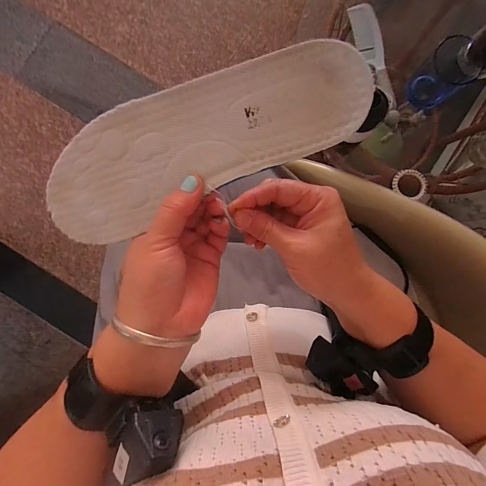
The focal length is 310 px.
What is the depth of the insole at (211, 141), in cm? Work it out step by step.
Opposite edges: (47, 209), (367, 63)
Physical size: about 24.4 cm
Apparent size = sqrt((367 - 47)^2 + (209 - 63)^2) = 352 px
Depth = focal length * physical size / apparent size = 310 * 24.4 / 352 = 21.5 cm
